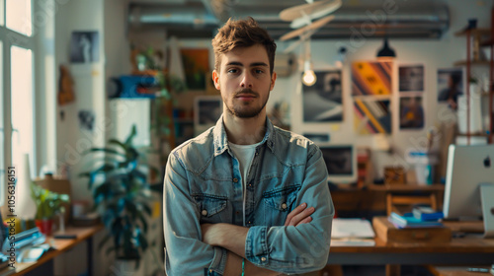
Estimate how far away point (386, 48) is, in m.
4.94
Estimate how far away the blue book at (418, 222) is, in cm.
252.7
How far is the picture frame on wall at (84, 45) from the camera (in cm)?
423.4
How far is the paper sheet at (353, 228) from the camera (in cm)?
271.1
